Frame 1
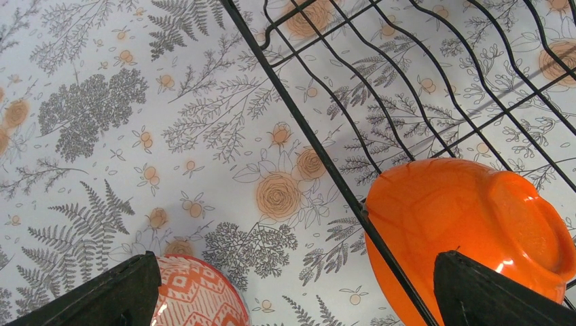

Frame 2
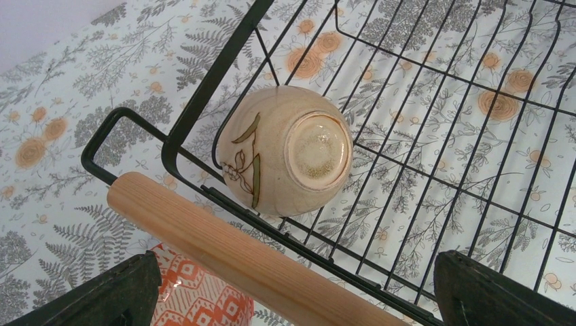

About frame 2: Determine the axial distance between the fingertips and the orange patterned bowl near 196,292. 129 millimeters.
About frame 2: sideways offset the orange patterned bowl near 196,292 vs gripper 93 millimeters left.
